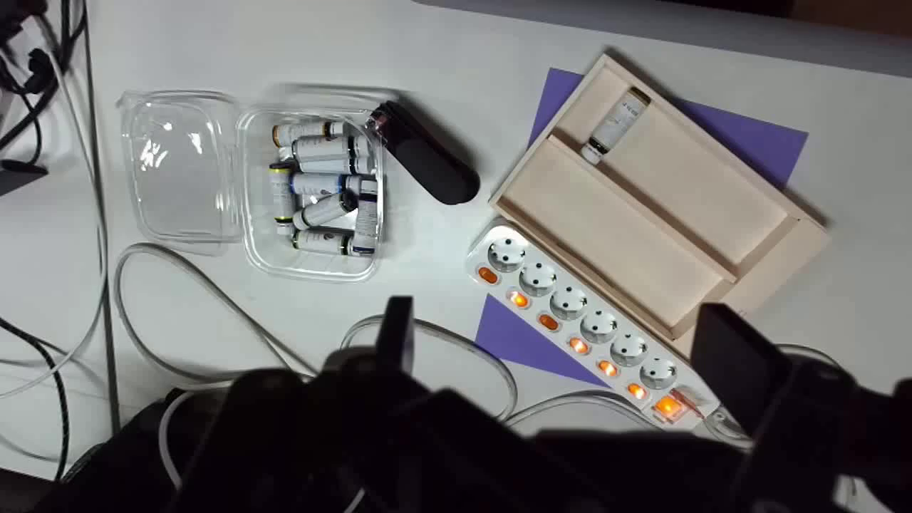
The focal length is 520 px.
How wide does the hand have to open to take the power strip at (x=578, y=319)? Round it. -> 7 cm
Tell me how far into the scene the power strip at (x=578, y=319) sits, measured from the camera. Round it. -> 56 cm
